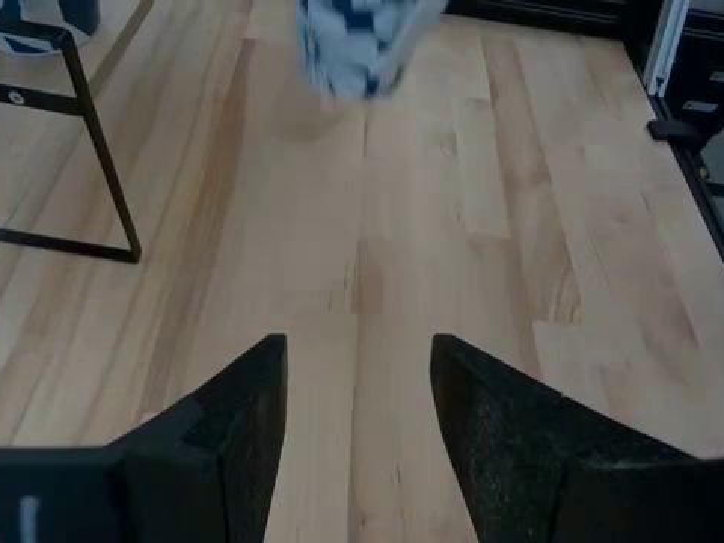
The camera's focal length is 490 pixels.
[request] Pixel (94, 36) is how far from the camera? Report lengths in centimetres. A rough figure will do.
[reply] 27 cm from the camera.
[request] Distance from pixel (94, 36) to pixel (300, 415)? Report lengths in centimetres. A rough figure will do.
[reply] That's roughly 26 cm.
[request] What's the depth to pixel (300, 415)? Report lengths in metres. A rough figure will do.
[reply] Looks like 0.32 m.
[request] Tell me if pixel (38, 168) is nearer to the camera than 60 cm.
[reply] Yes.
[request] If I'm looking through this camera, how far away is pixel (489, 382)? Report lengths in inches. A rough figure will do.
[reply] The depth is 3 in.
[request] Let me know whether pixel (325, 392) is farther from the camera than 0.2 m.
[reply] Yes.
